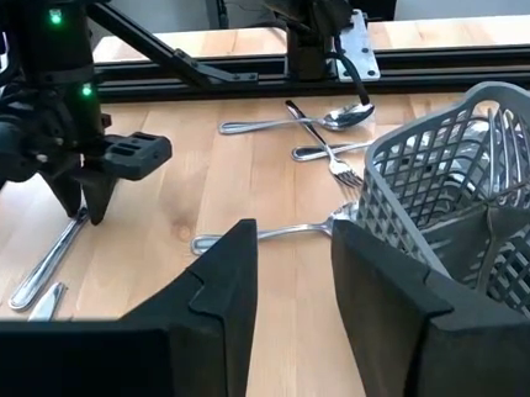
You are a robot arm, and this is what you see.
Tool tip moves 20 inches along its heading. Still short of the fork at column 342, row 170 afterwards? No.
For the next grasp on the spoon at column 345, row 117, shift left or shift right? Right.
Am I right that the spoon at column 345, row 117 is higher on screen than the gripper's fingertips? Yes.
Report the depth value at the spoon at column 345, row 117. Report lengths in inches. 18.0 inches.
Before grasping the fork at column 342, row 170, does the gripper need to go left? No.
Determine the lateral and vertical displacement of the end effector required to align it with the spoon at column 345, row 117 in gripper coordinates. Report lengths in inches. 3.5 inches to the right and 1.9 inches down.
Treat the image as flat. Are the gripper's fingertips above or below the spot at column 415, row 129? Below.
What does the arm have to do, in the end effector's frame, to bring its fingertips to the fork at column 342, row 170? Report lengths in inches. 3.0 inches to the right, 3.6 inches down and 11.7 inches forward.
